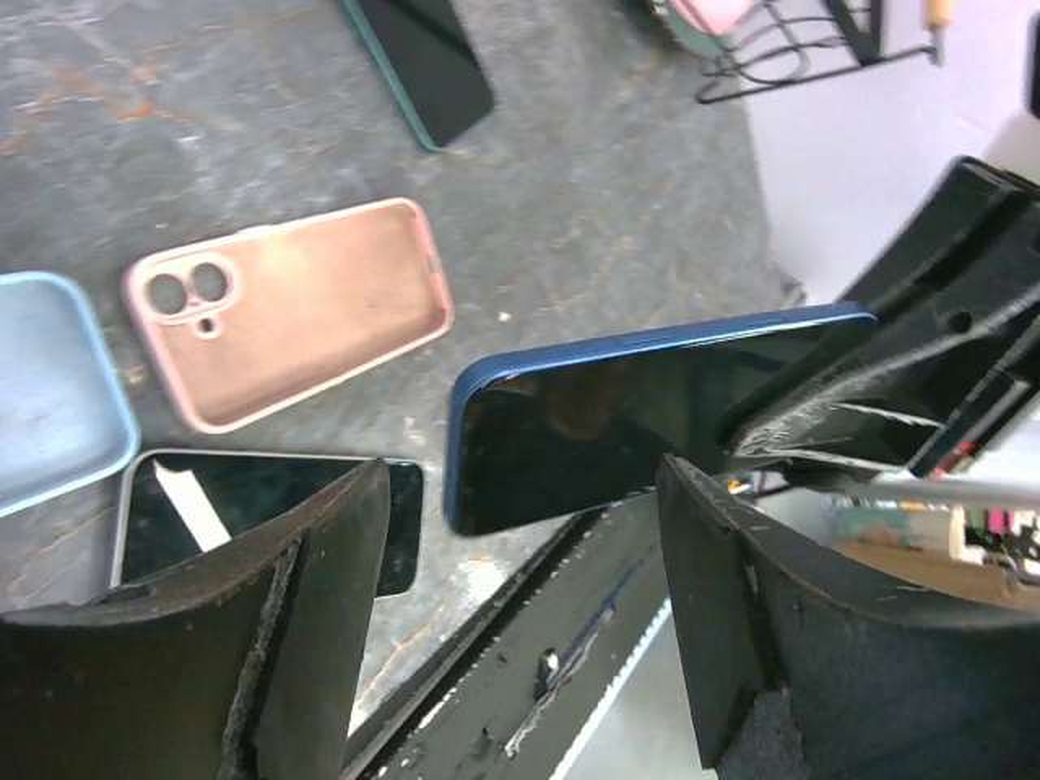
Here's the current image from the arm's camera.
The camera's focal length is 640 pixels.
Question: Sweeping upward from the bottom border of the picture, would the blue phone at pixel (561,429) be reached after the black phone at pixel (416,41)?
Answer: No

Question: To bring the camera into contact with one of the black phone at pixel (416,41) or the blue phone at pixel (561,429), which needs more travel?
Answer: The black phone

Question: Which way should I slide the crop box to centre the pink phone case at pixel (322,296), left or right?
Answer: Left

